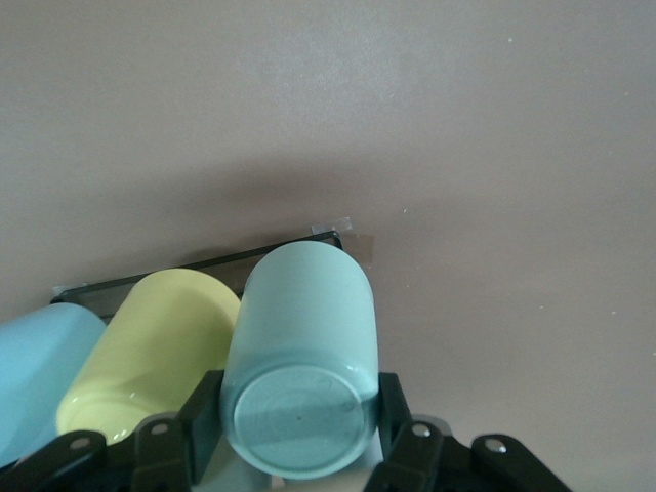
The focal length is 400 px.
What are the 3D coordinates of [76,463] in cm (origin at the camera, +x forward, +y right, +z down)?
(9.8, -6.4, 5.4)

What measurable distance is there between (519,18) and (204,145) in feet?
0.770

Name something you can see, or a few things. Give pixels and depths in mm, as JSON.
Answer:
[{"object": "light blue cup", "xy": [41, 359], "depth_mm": 191}, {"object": "yellow cup", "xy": [155, 354], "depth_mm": 165}, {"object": "mint green cup", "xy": [299, 359], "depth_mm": 126}]

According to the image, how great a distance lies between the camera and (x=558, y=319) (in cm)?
34.4

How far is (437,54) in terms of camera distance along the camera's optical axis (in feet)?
0.895

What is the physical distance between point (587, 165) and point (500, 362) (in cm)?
17.9

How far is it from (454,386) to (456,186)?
182mm

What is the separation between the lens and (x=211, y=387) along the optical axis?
5.53 inches

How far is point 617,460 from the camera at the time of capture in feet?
1.308

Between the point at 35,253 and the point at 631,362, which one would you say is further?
the point at 631,362

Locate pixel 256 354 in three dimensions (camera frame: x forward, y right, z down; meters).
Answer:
(0.130, -0.024, 0.035)

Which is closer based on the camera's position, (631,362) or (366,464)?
(366,464)

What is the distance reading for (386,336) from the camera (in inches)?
13.25

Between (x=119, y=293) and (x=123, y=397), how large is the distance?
178mm

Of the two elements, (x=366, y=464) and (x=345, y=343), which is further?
(x=366, y=464)

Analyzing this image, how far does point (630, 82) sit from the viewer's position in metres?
0.288

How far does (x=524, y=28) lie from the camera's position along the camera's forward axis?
0.272m

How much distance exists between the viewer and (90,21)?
252mm
